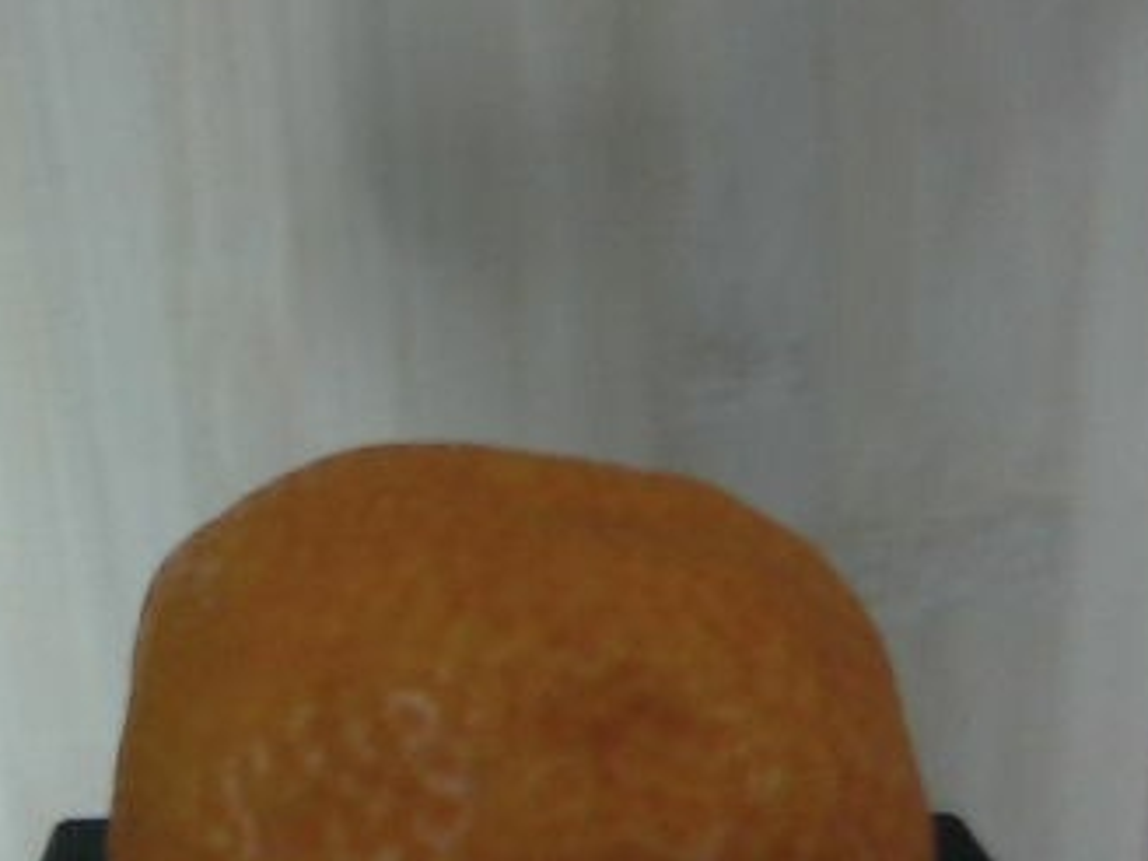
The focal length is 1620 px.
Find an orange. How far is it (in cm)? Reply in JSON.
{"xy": [519, 813], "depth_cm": 14.1}
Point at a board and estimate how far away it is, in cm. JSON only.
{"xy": [288, 61], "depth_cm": 23.7}
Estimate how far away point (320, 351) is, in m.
0.249
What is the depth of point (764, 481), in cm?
25.0
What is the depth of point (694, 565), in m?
0.161
